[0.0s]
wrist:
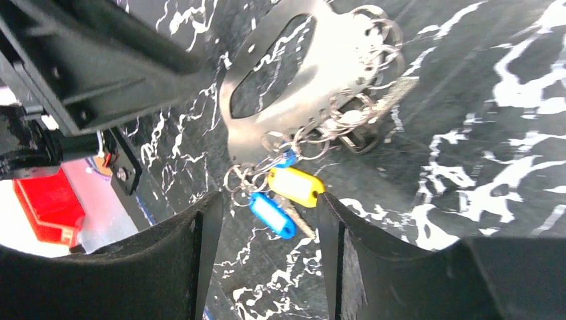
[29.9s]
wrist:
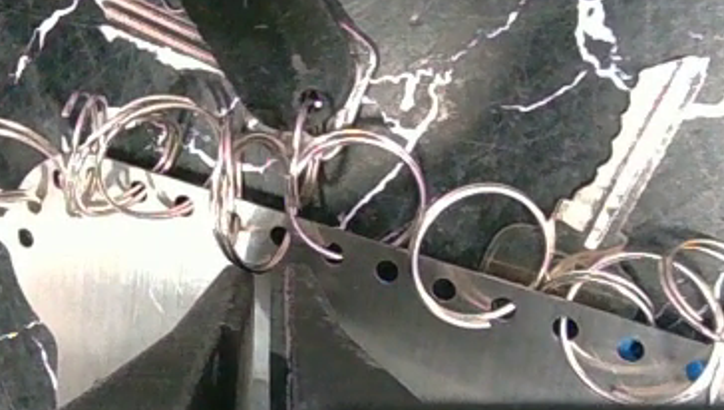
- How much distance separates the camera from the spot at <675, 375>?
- The spot at <675, 375> has a depth from the camera of 137 millimetres.
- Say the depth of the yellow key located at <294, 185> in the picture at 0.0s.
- The camera depth at the yellow key located at <294, 185> in the picture at 0.0s is 213 millimetres.
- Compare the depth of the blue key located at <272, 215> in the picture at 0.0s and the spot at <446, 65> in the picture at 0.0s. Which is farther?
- Between the blue key located at <272, 215> in the picture at 0.0s and the spot at <446, 65> in the picture at 0.0s, the greater distance from the camera belongs to the blue key located at <272, 215> in the picture at 0.0s.
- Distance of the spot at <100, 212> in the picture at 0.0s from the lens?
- The spot at <100, 212> in the picture at 0.0s lies at roughly 542 millimetres from the camera.
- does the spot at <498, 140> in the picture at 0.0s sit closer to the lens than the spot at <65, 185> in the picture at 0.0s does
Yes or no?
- yes
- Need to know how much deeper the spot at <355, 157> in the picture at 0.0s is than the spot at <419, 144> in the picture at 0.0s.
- The spot at <355, 157> in the picture at 0.0s sits deeper in the scene than the spot at <419, 144> in the picture at 0.0s, by 26 millimetres.
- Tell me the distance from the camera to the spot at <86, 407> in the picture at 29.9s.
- The spot at <86, 407> in the picture at 29.9s is at a depth of 84 millimetres.
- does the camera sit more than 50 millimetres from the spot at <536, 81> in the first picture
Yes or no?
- yes
